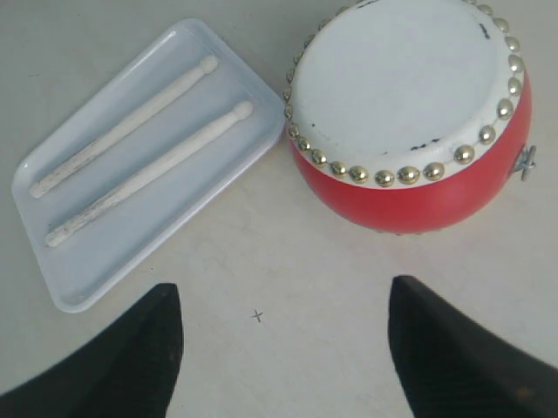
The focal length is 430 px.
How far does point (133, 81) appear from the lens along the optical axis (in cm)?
44.3

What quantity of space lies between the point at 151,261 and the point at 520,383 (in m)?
0.326

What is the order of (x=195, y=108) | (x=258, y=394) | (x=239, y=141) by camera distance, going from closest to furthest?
1. (x=258, y=394)
2. (x=239, y=141)
3. (x=195, y=108)

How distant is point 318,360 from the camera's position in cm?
28.4

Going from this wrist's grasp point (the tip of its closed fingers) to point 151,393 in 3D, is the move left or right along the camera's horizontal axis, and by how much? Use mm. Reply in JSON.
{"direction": "left", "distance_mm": 29}

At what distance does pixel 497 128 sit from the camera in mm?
199

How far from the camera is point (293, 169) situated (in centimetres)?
34.1

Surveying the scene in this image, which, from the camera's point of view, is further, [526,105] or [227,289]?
[227,289]

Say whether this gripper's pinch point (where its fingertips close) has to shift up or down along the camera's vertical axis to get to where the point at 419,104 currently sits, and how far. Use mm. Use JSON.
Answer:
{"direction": "up", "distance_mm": 76}

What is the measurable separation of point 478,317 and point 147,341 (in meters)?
0.227

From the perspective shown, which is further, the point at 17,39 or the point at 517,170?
the point at 17,39

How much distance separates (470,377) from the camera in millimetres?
74

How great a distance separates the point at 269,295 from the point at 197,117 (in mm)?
180

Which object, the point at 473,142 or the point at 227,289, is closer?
the point at 473,142

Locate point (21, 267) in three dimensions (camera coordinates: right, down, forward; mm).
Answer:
(-242, 72, 411)

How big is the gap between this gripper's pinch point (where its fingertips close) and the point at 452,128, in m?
0.127

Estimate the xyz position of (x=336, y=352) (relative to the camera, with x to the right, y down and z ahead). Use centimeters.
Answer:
(3.9, 10.5, 28.1)

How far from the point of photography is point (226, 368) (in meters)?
0.304

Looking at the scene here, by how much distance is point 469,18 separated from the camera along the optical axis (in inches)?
8.49

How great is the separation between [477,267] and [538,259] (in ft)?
0.111

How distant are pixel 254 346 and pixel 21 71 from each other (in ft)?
1.453

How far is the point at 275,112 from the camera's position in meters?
0.363

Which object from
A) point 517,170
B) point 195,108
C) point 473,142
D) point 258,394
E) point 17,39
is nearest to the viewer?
point 473,142

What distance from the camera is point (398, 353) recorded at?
11.2cm

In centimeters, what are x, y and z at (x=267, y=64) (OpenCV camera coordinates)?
(-0.9, -11.5, 38.7)

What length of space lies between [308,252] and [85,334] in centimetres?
20.1

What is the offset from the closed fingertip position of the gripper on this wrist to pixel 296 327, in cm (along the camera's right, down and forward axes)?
(1.1, 6.0, 17.6)
